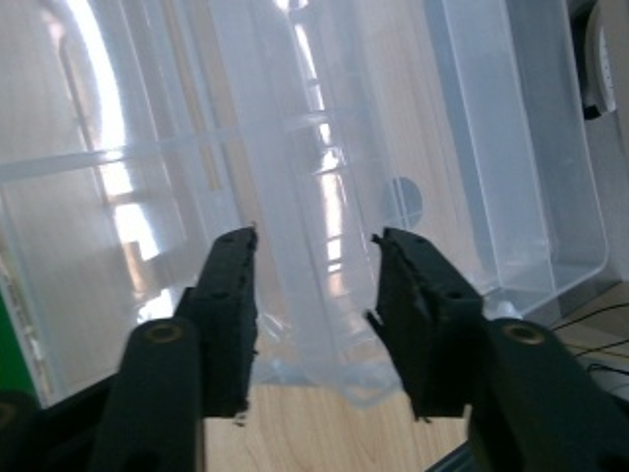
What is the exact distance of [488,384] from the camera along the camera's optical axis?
0.231 feet

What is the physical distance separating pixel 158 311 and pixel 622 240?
1.98 metres

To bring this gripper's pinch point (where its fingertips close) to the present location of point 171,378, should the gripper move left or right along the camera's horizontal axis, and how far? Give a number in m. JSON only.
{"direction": "left", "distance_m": 0.020}

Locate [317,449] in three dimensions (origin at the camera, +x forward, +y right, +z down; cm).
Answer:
(35.1, 0.2, 17.5)

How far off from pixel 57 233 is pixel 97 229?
0.075 feet

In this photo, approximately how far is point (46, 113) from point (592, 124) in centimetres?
187.9

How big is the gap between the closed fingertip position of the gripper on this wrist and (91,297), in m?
0.21

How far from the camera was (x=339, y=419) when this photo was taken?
1.188 feet

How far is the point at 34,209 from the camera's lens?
0.25 metres

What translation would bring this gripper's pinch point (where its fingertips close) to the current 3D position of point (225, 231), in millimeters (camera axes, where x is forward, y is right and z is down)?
(201, -67, -10)

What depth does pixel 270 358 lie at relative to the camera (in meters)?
0.33

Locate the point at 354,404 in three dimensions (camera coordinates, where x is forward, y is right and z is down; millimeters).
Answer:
(371, 34, 145)

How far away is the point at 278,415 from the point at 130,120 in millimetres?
244

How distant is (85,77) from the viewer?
0.26 metres

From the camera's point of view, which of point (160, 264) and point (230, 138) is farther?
point (230, 138)

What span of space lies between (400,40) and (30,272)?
1.173 ft

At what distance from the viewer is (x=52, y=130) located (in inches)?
9.96

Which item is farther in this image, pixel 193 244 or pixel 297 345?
pixel 297 345

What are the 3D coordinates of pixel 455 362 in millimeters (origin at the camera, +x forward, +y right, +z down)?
(77, 24, 22)

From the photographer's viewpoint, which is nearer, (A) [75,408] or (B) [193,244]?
(A) [75,408]

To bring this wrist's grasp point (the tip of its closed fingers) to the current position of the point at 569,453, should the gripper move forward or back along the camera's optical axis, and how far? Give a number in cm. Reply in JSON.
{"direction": "back", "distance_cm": 6.3}

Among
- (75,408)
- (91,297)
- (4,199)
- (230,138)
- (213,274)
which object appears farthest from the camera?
(230,138)

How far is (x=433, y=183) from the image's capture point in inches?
16.44

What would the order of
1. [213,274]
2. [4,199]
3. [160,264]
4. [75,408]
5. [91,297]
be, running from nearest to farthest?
[75,408] < [213,274] < [4,199] < [91,297] < [160,264]

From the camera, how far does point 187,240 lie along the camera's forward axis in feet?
0.98

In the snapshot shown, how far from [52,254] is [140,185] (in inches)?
2.76

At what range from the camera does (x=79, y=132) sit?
0.857ft
